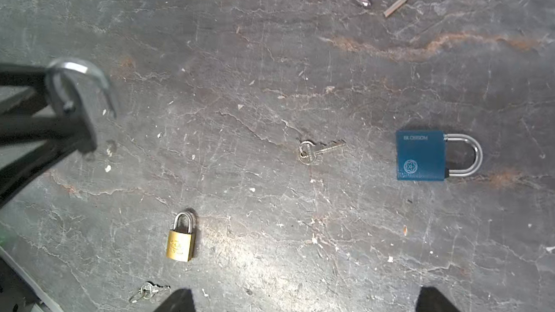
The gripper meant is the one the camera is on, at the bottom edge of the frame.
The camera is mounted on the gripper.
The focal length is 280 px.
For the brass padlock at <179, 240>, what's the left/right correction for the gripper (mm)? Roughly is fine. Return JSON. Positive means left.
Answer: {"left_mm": 118}
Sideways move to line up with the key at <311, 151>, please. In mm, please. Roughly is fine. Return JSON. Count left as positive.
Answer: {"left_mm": -7}
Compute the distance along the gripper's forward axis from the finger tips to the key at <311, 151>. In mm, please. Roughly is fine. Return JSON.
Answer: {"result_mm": 164}
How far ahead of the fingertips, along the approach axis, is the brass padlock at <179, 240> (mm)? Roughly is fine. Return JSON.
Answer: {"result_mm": 143}
